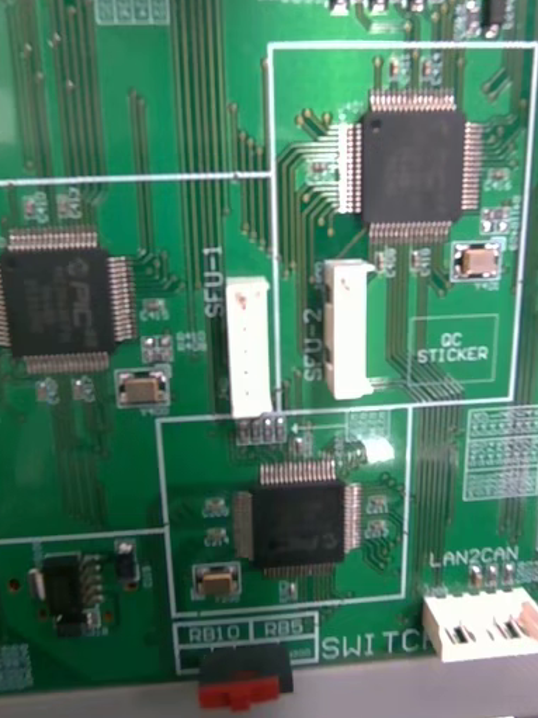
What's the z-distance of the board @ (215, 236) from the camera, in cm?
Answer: 5.2 centimetres
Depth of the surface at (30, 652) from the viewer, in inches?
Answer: 2.5 inches
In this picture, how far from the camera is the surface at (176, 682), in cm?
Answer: 6.5 centimetres
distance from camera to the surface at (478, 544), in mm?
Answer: 64 millimetres
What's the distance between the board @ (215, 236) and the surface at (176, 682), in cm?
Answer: 5.1 centimetres
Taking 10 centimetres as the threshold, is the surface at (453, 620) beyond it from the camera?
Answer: No
